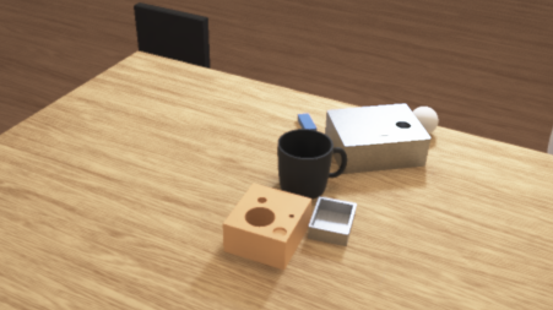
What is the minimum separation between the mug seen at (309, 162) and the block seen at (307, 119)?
4.9 inches
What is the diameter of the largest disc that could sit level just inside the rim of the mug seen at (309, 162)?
3.5 inches
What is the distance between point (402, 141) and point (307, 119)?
8.9 inches
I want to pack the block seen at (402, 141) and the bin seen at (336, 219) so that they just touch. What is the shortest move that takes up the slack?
4.3 inches
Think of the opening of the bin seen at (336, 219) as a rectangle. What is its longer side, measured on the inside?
2.8 inches
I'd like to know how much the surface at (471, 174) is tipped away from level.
0°
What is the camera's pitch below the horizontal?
34°
